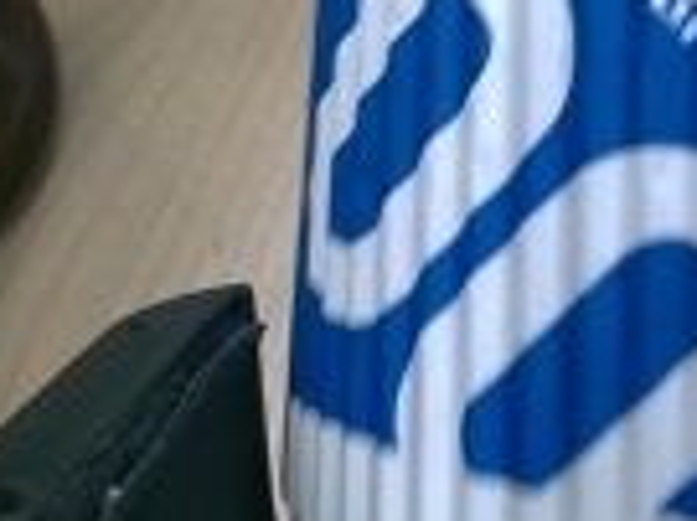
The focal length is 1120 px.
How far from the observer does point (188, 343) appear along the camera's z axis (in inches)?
3.47

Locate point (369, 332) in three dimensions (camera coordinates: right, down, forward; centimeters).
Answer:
(0.2, 0.5, 8.3)

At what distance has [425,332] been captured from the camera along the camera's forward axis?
80mm

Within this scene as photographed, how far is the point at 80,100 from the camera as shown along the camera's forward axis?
0.220 meters

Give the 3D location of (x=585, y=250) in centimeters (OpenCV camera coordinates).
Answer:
(1.6, -0.1, 7.4)

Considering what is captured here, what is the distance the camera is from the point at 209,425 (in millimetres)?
87

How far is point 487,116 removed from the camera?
7.5 cm

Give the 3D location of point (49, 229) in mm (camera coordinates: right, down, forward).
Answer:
(-50, -5, 207)

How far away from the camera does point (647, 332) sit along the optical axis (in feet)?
0.239

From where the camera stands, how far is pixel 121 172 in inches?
8.31

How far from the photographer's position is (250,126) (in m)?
0.213

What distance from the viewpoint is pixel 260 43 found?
22.2 cm

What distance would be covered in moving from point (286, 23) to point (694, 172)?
0.162 m
